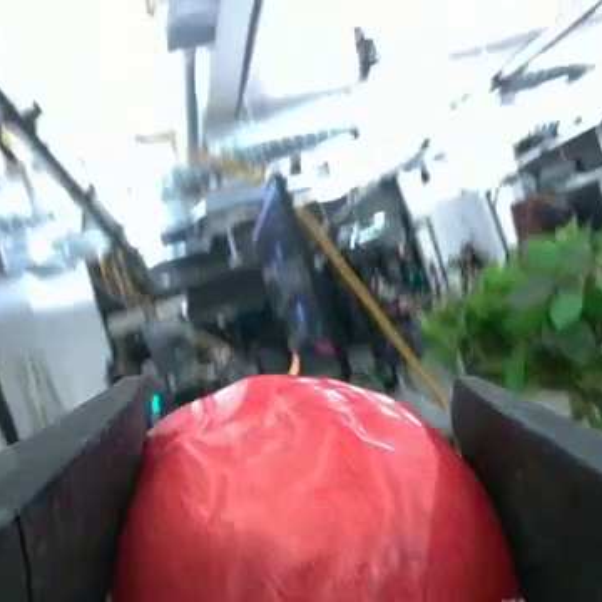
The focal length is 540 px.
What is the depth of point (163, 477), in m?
0.089
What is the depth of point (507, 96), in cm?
446.3
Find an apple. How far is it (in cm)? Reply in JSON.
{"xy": [301, 492], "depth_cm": 8.1}
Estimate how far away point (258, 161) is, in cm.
483.7
